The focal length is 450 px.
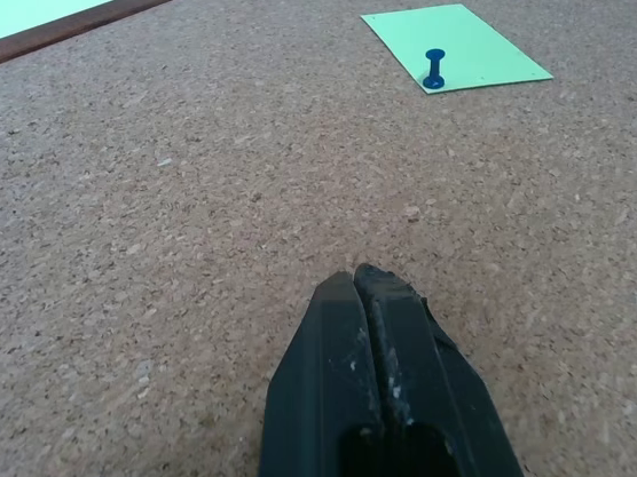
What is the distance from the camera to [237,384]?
9.1 cm

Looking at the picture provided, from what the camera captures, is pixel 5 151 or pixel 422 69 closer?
pixel 5 151

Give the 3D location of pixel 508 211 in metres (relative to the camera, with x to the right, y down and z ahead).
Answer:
(0.051, -0.007, 0.122)

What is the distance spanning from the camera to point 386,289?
0.086 m

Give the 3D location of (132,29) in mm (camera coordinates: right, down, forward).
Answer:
(-85, -96, 206)

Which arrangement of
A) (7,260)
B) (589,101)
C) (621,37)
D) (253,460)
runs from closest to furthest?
(253,460) < (7,260) < (589,101) < (621,37)

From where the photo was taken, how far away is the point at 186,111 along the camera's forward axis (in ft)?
0.518

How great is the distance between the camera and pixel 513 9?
0.214 metres

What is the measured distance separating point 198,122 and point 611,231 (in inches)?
5.04

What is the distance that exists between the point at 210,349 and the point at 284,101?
98 millimetres

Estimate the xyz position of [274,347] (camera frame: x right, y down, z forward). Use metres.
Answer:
(-0.009, 0.023, 0.096)

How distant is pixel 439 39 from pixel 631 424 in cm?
16.2

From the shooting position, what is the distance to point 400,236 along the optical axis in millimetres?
117

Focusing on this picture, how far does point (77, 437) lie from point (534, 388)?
0.090 metres

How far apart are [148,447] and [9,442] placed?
0.027m

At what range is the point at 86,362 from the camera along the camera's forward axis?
3.74 inches

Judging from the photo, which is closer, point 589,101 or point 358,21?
point 589,101

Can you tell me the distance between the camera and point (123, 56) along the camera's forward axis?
188 mm

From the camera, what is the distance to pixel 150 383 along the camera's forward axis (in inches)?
3.60

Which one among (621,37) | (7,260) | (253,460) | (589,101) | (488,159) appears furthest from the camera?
(621,37)

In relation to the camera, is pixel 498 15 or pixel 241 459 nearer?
pixel 241 459

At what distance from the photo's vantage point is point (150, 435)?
3.33 inches

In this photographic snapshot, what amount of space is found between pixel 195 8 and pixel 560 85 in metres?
0.168
